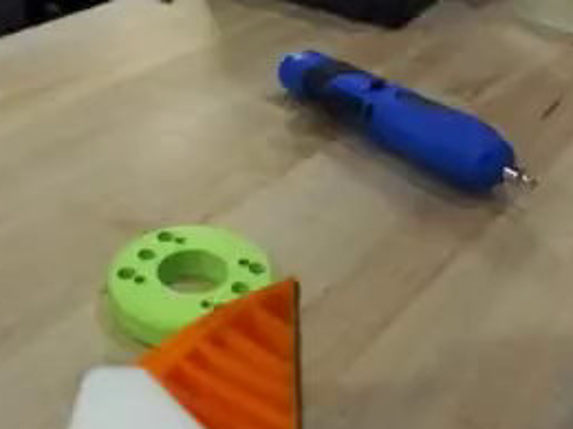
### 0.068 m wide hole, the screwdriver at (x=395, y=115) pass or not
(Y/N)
Y.

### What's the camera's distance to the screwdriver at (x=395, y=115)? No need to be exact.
0.56 m.

